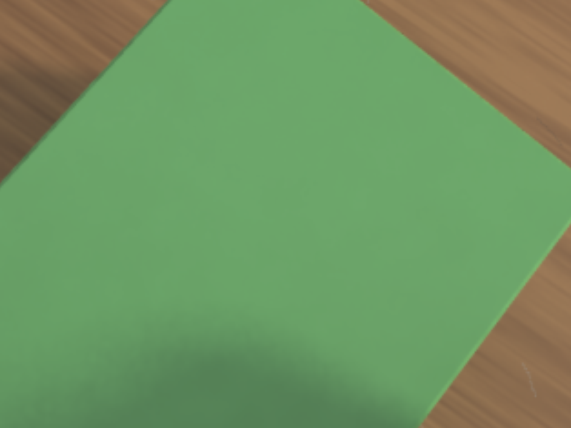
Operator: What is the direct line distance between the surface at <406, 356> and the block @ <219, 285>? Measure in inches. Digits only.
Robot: 0.9
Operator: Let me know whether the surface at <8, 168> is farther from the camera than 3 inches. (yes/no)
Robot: Yes.
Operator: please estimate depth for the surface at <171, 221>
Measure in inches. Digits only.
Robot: 4.8
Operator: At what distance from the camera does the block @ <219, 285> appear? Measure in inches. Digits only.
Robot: 4.8
